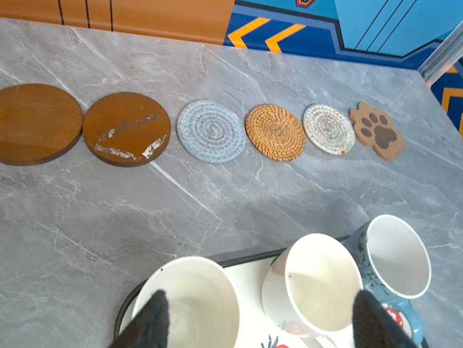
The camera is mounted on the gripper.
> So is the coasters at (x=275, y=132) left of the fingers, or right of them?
right
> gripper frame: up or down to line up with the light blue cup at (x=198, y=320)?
down
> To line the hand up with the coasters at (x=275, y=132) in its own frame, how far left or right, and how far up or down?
right 28 millimetres, then down 123 millimetres
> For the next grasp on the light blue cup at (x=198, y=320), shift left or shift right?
left
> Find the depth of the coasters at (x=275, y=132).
493 millimetres
